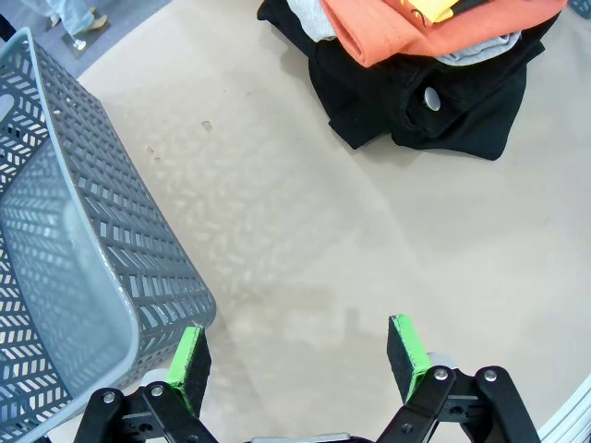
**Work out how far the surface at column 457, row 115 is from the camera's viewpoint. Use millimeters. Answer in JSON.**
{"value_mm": 199}

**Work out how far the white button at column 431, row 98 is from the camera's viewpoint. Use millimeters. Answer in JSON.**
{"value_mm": 189}

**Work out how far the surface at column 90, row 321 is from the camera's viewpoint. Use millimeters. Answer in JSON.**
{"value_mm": 263}

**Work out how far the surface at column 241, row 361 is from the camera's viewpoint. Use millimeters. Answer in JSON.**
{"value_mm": 246}

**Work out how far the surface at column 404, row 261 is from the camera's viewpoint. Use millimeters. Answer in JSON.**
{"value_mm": 242}

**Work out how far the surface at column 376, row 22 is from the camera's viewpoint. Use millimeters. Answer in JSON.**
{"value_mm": 145}

